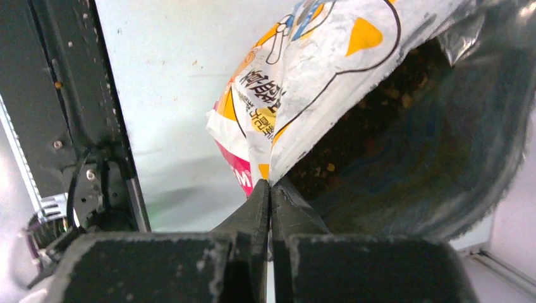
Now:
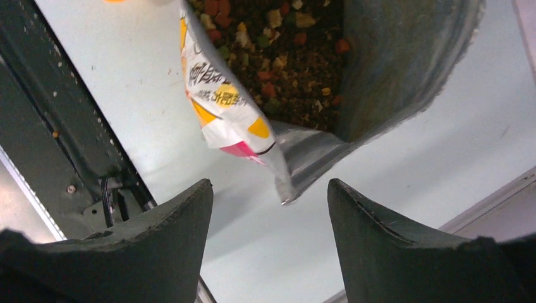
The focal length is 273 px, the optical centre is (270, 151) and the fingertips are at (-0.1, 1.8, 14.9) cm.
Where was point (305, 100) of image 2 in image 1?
[312, 160]
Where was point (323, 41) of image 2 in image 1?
[359, 126]
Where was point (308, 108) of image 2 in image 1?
[309, 167]
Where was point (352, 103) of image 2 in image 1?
[346, 194]
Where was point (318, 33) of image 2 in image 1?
[359, 116]
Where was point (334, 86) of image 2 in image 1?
[339, 166]
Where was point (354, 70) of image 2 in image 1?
[364, 166]
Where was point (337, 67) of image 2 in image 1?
[352, 152]
